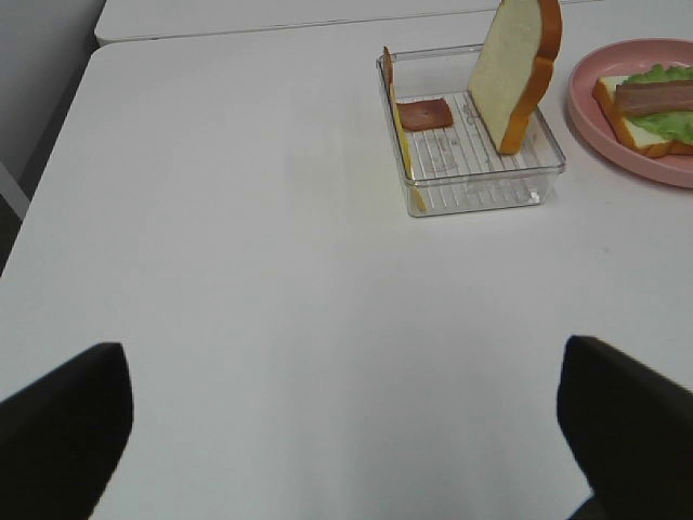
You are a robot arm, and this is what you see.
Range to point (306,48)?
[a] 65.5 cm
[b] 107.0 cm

a

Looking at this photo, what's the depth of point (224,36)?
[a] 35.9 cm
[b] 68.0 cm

b

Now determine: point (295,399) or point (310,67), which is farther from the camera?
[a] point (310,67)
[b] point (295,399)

a

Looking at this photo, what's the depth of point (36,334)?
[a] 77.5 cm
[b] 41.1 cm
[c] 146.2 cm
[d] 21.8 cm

b

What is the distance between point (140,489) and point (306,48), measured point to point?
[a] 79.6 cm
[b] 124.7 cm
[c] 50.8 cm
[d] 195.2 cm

c

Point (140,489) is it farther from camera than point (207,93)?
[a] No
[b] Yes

a

